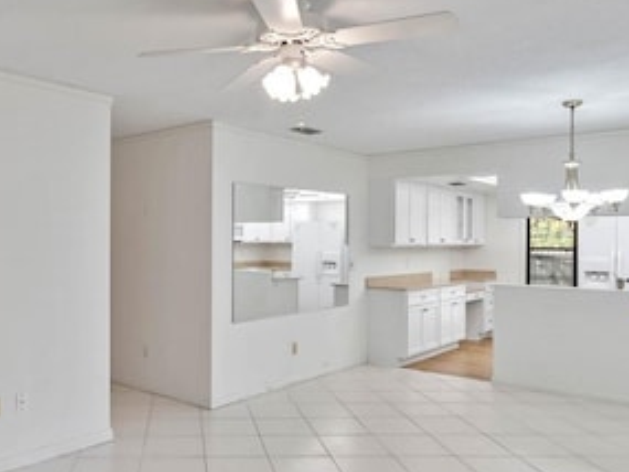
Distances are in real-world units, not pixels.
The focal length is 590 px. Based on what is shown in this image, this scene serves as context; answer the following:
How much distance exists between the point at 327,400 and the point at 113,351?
7.14 ft

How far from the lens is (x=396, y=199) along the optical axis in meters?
7.13

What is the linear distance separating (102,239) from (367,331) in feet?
13.1

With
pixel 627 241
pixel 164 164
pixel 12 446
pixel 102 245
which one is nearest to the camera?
pixel 12 446

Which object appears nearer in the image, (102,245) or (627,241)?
(102,245)

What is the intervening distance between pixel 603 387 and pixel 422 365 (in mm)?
1873

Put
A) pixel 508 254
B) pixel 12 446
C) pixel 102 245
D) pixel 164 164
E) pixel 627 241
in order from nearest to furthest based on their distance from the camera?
pixel 12 446 → pixel 102 245 → pixel 164 164 → pixel 627 241 → pixel 508 254

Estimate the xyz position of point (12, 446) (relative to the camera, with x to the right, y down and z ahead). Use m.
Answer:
(-1.90, 1.33, 3.40)

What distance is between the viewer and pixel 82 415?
3.87 metres

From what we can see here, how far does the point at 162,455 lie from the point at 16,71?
2671mm

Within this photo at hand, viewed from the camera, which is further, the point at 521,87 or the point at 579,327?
the point at 579,327

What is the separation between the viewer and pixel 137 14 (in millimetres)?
2518

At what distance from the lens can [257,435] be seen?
4.42m

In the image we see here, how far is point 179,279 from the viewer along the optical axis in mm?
5200

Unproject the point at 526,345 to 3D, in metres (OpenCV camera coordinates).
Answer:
(1.99, 1.08, 6.40)

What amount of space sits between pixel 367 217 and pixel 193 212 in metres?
2.70

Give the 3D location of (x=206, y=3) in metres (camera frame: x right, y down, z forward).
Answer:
(-0.47, -0.99, 2.43)

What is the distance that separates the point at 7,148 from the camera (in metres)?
3.35

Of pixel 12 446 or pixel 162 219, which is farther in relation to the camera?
pixel 162 219

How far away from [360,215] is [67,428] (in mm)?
4323

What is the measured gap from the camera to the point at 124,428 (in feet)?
14.2

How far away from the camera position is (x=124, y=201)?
5.65 m

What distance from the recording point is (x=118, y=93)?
3906 millimetres
